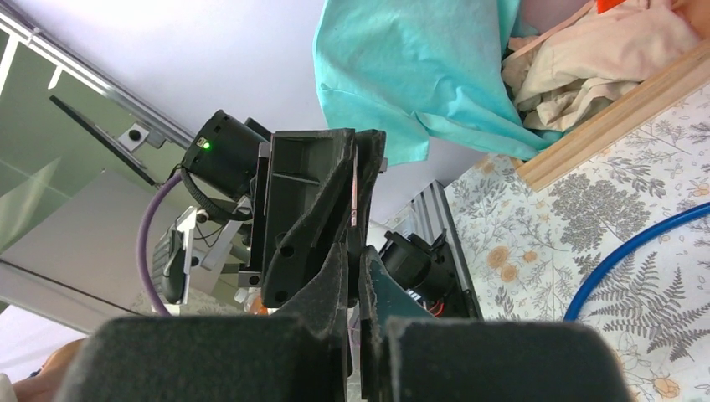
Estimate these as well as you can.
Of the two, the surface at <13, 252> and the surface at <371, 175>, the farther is the surface at <13, 252>.
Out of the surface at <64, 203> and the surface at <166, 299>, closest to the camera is the surface at <166, 299>.
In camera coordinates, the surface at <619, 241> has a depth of 44 cm.
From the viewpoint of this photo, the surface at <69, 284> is 186 cm away.
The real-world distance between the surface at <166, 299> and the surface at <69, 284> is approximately 171 cm.
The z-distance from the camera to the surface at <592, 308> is 42 cm.
